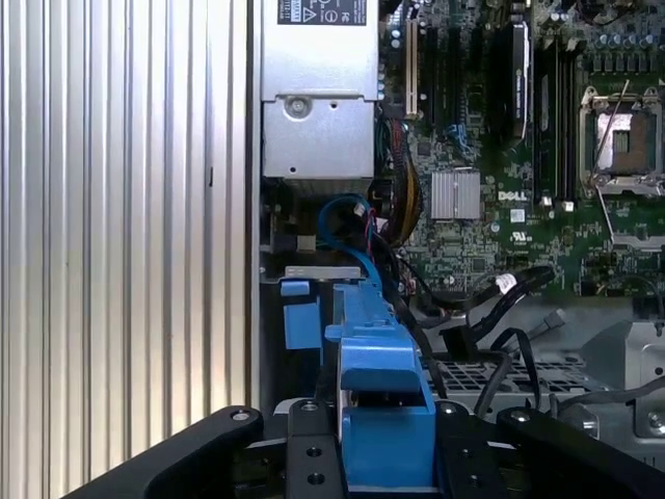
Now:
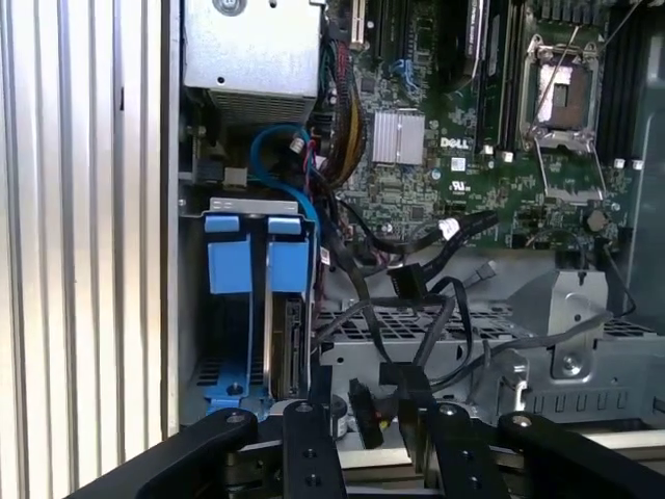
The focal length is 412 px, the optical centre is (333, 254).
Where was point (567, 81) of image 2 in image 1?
[628, 127]
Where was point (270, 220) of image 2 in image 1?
[335, 286]
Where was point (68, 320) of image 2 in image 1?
[165, 369]
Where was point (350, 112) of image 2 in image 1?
[406, 180]
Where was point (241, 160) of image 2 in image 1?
[310, 223]
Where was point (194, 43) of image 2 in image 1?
[272, 142]
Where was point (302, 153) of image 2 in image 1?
[364, 219]
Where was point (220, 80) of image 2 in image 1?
[292, 170]
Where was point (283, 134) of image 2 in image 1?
[346, 203]
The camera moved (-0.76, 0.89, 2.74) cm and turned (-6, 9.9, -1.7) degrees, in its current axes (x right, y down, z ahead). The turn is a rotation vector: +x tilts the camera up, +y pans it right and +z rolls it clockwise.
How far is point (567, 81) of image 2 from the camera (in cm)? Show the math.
Same point in image 1: (628, 127)
Lens distortion: small
Without the rotation = (628, 127) rotated by (6, -9.9, 1.7) degrees = (543, 101)
Shift in x = 543 - 567 = -24 px
Pixels from centre = 543 - 333 = 210 px
Depth = (focal length * move right - pixels from centre * move ahead) / shift = (412 * (-0.76) - 210 * 2.74) / (-24) = (-313.12 - 575.4) / (-24) = -888.52 / (-24) = 37.0 cm
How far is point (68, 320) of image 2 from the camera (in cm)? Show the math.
Same point in image 1: (165, 369)
Lens distortion: small
Without the rotation = (165, 369) rotated by (6, -9.9, 1.7) degrees = (77, 325)
Shift in x = 77 - 68 = 9 px, too small to triangulate
Depth by eye ≈ 34.8 cm
